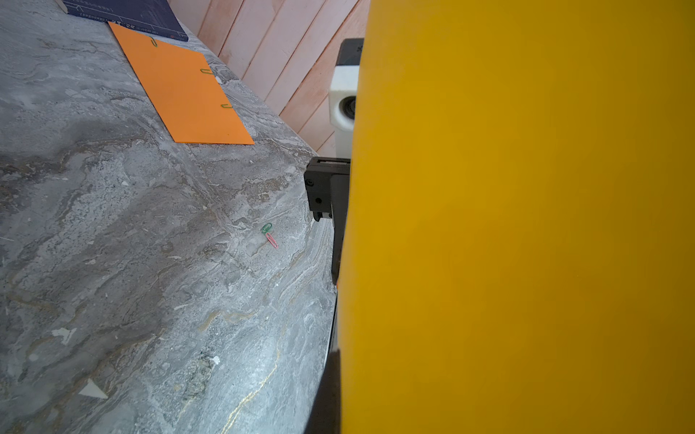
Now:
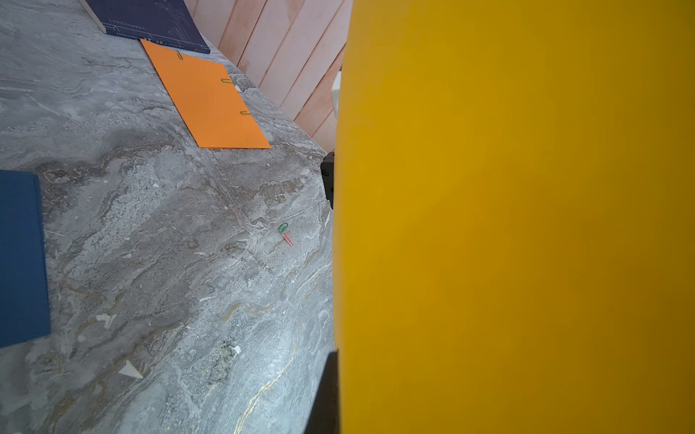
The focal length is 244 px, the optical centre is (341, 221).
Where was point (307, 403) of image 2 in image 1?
[291, 412]
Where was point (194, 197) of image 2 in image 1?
[169, 196]
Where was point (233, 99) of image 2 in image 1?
[214, 91]
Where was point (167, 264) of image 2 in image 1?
[137, 270]
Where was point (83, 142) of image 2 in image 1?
[39, 134]
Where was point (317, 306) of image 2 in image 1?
[302, 310]
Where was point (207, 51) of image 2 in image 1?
[185, 39]
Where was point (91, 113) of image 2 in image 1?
[48, 101]
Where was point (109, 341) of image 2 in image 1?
[68, 358]
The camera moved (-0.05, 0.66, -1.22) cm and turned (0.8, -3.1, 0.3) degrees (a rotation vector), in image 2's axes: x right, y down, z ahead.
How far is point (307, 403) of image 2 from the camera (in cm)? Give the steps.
Same point in image 1: (291, 412)
Lens distortion: small, but non-square pixels can throw off triangulation
Depth by eye: about 30.5 cm
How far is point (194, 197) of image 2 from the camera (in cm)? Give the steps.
Same point in image 1: (169, 196)
Lens distortion: small
Corrected for the turn = (169, 196) rotated by (-0.8, 3.1, -0.3) degrees = (188, 201)
Disparity in x = 188 - 194 = -6 px, too small to triangulate
Depth by eye: about 33.4 cm
